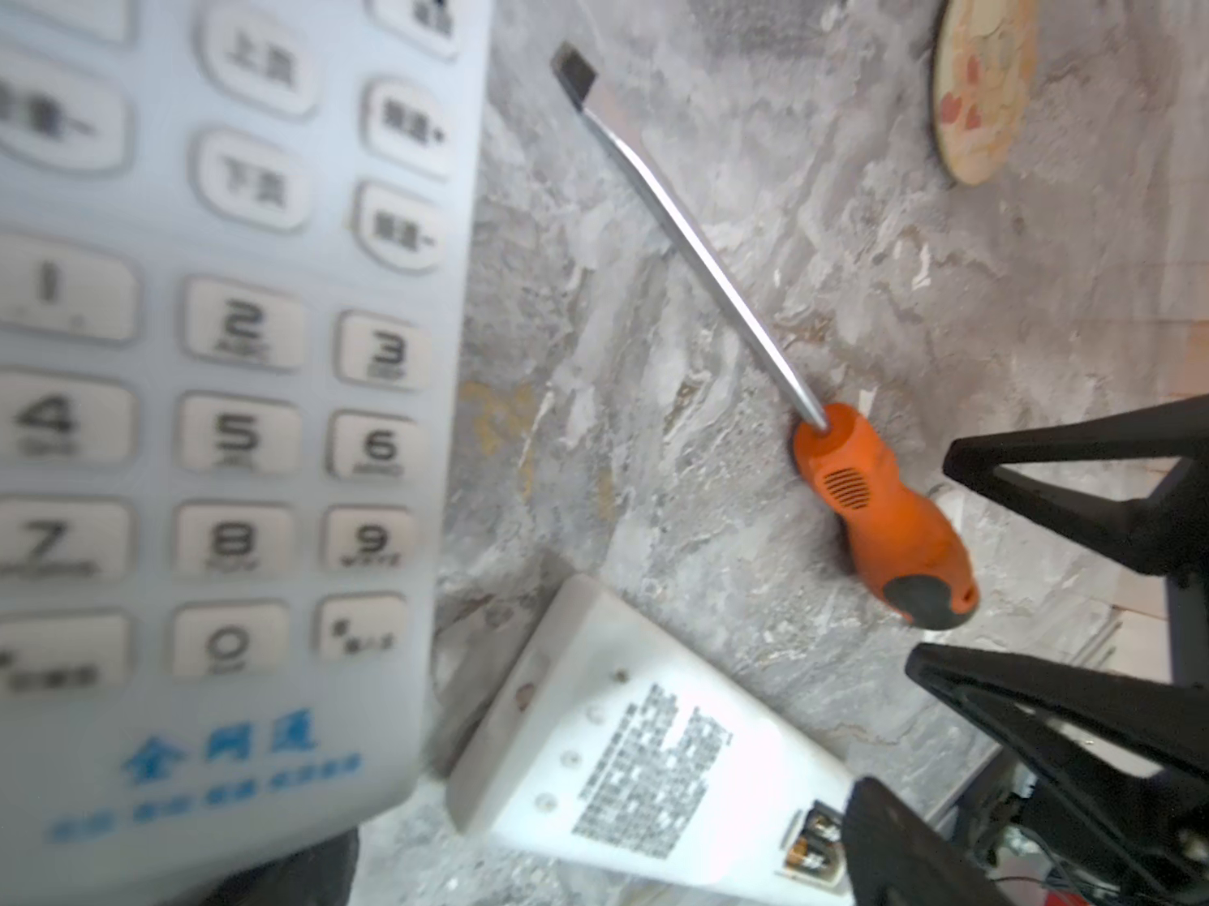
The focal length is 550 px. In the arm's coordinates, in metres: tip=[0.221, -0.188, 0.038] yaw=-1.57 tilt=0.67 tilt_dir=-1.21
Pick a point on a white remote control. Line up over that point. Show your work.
White remote control: at (183, 180)
Going straight down, the gripper lands at: (552, 775)
Gap right in the image ~ -0.045 m
Gap up in the image ~ 0.087 m
Image right, in the arm's axes = (cos(yaw), sin(yaw)) = (cos(-1.57), sin(-1.57)) = (0.001, -1.000)
Image up, in the arm's axes = (-sin(yaw), cos(yaw)) = (1.000, 0.001)
Move = gap right * image right + gap up * image up = -0.045 * (0.001, -1.000) + 0.087 * (1.000, 0.001) = (0.087, 0.045) m
Target = tip + move = (0.221, -0.188) + (0.087, 0.045) = (0.308, -0.143) m
Distance to move = sqrt(0.087**2 + 0.045**2) = 0.098 m
Already lined up (within 0.02 m)? 0.098 >= 0.02, so no
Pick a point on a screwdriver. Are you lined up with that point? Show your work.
Screwdriver: at (908, 552)
Going straight down, the gripper lands at: (552, 775)
Gap right in the image ~ 0.120 m
Gap up in the image ~ 0.019 m
Image right, in the arm's axes = (cos(yaw), sin(yaw)) = (cos(-1.57), sin(-1.57)) = (0.001, -1.000)
Image up, in the arm's axes = (-sin(yaw), cos(yaw)) = (1.000, 0.001)
Move = gap right * image right + gap up * image up = 0.120 * (0.001, -1.000) + 0.019 * (1.000, 0.001) = (0.019, -0.120) m
Target = tip + move = (0.221, -0.188) + (0.019, -0.120) = (0.240, -0.308) m
Distance to move = sqrt(0.019**2 + (-0.120)**2) = 0.121 m
Lined up (within 0.02 m)? 0.121 >= 0.02, so no
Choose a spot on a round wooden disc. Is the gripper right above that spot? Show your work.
Round wooden disc: at (983, 58)
Going straight down, the gripper lands at: (552, 775)
Gap right in the image ~ 0.154 m
Gap up in the image ~ 0.152 m
Image right, in the arm's axes = (cos(yaw), sin(yaw)) = (cos(-1.57), sin(-1.57)) = (0.001, -1.000)
Image up, in the arm's axes = (-sin(yaw), cos(yaw)) = (1.000, 0.001)
Move = gap right * image right + gap up * image up = 0.154 * (0.001, -1.000) + 0.152 * (1.000, 0.001) = (0.152, -0.154) m
Target = tip + move = (0.221, -0.188) + (0.152, -0.154) = (0.373, -0.342) m
Distance to move = sqrt(0.152**2 + (-0.154)**2) = 0.216 m
Lined up (within 0.02 m)? 0.216 >= 0.02, so no
